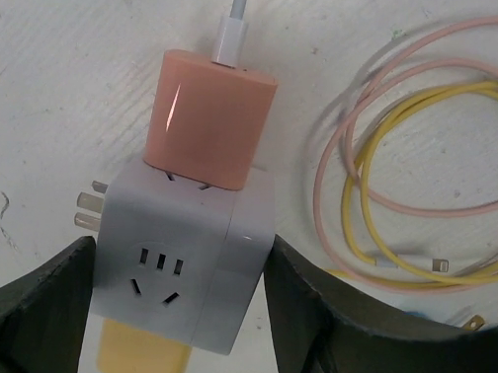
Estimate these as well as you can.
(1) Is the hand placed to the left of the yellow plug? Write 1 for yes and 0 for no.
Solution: 0
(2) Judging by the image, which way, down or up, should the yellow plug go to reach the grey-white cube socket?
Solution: up
